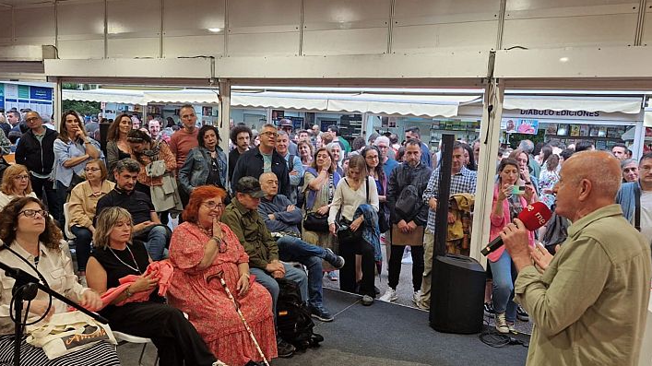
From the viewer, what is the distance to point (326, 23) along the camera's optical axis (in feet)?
15.1

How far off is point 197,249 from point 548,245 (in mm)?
2756

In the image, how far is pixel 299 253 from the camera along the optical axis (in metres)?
4.05

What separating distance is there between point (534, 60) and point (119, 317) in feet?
10.5

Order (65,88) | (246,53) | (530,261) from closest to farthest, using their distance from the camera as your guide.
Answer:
(530,261) → (246,53) → (65,88)

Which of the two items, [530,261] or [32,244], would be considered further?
[32,244]

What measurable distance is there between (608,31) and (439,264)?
2052 millimetres

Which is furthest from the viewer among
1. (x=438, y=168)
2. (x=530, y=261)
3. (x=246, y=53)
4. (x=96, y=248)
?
(x=246, y=53)

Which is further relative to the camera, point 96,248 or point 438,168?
point 438,168

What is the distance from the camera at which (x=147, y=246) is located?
4.00 meters

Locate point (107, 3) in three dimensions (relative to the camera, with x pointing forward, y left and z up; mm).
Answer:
(5761, 2493, 2051)

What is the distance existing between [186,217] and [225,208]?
1.59 ft

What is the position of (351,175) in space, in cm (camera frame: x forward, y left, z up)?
(450, -23, 7)

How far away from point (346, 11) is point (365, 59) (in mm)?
569

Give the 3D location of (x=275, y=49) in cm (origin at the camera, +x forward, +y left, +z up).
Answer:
(490, 49, 130)

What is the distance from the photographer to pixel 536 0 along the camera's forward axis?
12.3 feet

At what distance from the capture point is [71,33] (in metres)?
6.03

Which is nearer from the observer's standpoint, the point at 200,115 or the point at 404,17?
the point at 404,17

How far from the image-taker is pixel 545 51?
3587 mm

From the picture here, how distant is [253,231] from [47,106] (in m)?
5.85

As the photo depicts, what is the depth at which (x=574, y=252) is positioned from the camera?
1.56 m

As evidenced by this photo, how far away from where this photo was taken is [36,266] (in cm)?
259

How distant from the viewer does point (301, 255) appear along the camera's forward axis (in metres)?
4.07
